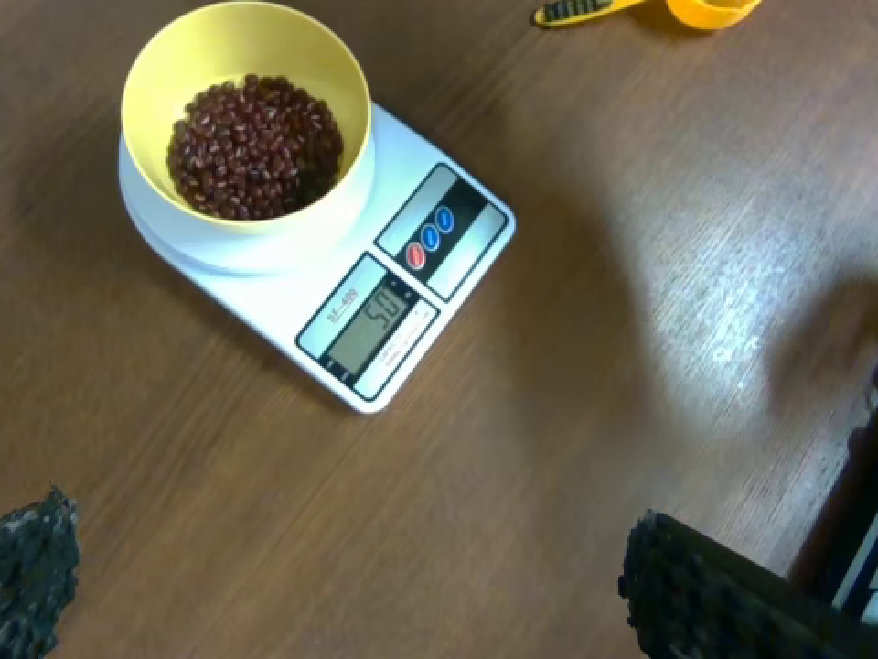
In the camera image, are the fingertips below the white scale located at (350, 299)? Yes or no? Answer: Yes
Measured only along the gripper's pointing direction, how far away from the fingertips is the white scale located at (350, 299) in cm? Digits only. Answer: 23.8
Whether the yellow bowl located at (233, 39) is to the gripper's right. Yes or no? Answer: No
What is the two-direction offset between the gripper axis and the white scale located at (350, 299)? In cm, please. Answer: 0.6 left, then 6.0 down
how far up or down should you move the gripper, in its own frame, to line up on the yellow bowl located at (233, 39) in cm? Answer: 7.3 up
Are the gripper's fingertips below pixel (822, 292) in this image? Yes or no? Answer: Yes
